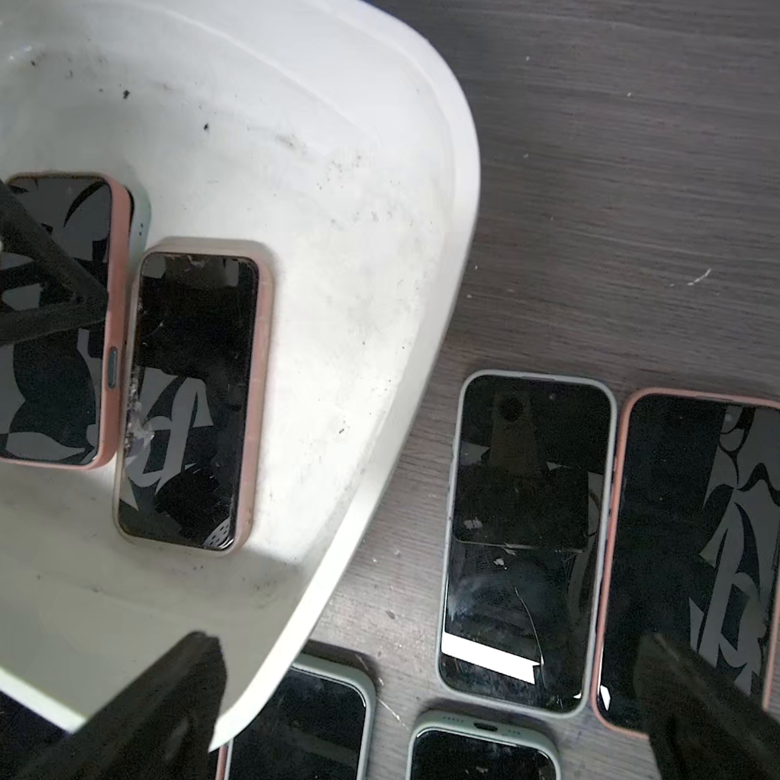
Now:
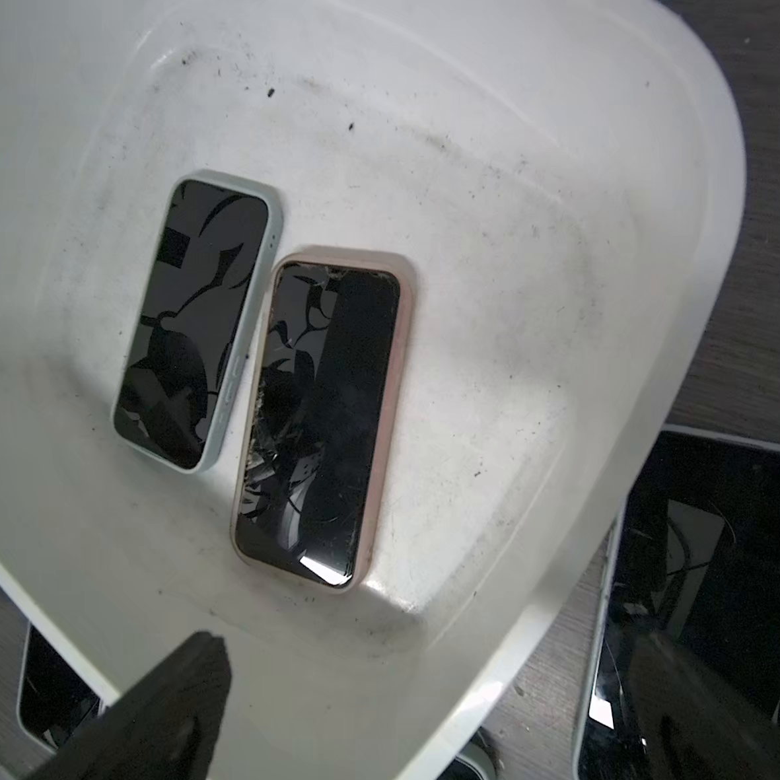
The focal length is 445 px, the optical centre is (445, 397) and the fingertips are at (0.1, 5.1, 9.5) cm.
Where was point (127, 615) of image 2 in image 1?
[10, 604]
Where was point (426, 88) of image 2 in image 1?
[269, 93]
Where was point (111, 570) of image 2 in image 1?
out of view
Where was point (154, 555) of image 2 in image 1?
[33, 547]
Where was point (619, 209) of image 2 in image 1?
[432, 194]
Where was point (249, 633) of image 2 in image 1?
[136, 603]
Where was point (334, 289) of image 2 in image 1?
[197, 276]
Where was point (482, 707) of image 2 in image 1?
[313, 613]
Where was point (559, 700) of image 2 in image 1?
[423, 615]
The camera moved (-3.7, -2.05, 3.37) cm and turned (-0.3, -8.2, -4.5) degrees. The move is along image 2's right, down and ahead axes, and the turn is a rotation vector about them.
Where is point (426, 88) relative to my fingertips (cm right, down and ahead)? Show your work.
In image 1: (269, 93)
Lens distortion: small
With the camera's turn undone = (269, 93) rotated by (0.3, 8.2, 4.5) degrees = (362, 92)
Disparity in x = 362 - 426 = -64 px
Pixels from centre = 362 - 445 = -83 px
Depth = (focal length * move right - pixels from centre * move ahead) / disparity = (445 * (-3.7) - (-83) * 3.37) / (-64) = (-1646.5 - (-279.71)) / (-64) = -1366.79 / (-64) = 21.4 cm
Right of the camera ≈ -0.9 cm
Down from the camera ≈ -13.9 cm
Offset = (right, down, depth) - fingertips = (-0.9, -13.9, 21.4) - (0.1, 5.1, 9.5) = (-1.0, -19.0, 11.9) cm
Is that point where the fingertips would close? no
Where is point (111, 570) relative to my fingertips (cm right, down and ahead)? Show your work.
In image 1: out of view, so can't triangulate
Estimated depth ≈ 21.4 cm
Right of the camera ≈ -16.1 cm
Down from the camera ≈ 7.8 cm
Offset = (right, down, depth) - fingertips = (-16.1, 7.8, 21.4) - (0.1, 5.1, 9.5) = (-16.2, 2.7, 11.9) cm
Is that point where the fingertips would close? no
